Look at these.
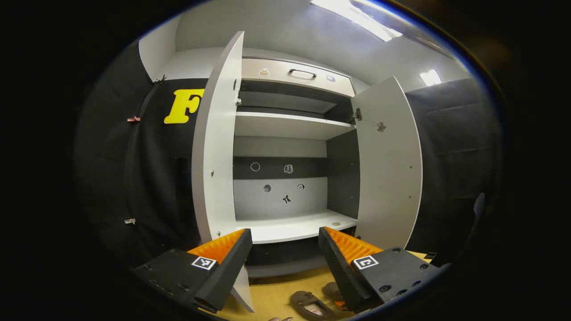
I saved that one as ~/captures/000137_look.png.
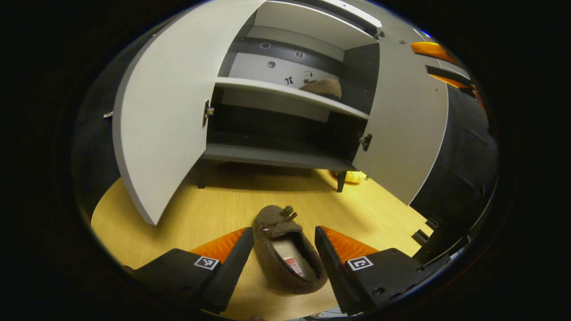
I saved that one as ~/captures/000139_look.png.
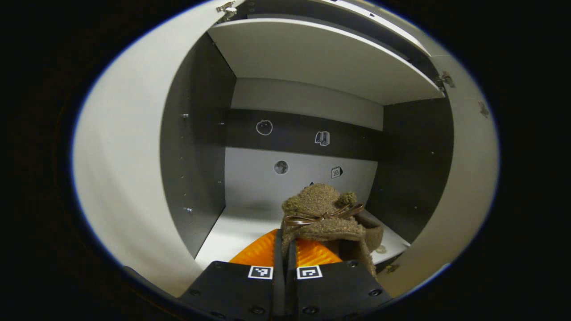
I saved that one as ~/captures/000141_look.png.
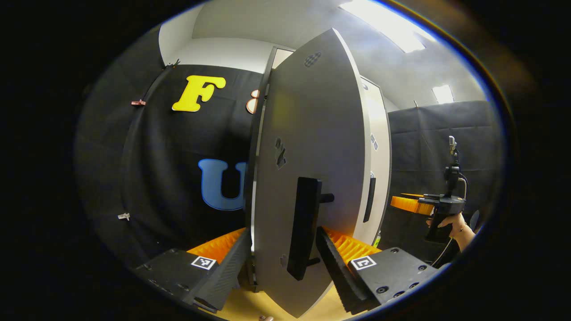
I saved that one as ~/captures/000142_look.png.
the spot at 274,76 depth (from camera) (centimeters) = 35
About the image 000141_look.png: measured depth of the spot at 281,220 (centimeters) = 36
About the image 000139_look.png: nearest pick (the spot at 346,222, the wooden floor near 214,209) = wooden floor near 214,209
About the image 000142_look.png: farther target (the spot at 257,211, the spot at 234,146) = spot at 234,146
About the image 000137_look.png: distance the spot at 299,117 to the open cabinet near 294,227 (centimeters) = 46
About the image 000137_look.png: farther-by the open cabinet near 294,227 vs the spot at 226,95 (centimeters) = 28
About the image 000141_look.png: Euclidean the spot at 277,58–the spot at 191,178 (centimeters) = 30
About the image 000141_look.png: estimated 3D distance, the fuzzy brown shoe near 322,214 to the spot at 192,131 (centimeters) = 21
